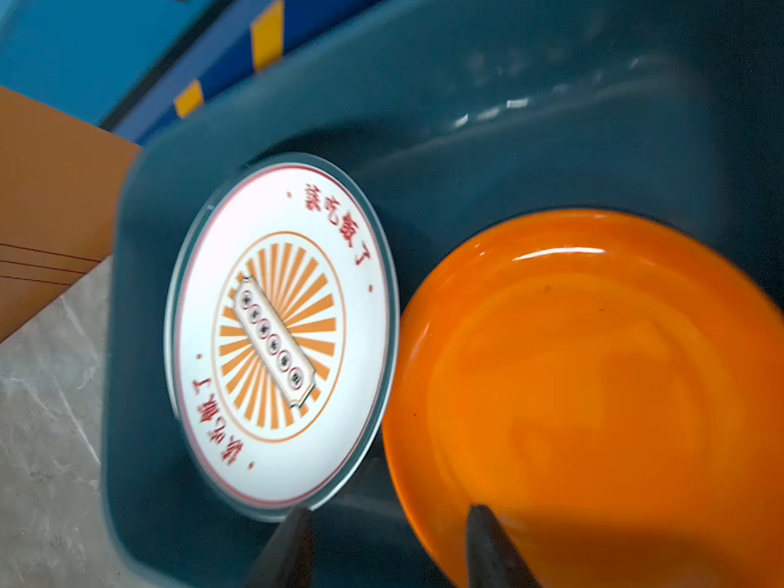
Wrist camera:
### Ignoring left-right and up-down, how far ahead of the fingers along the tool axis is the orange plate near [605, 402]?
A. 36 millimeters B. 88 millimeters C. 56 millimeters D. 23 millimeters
C

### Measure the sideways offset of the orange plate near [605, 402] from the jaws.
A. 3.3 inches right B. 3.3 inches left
A

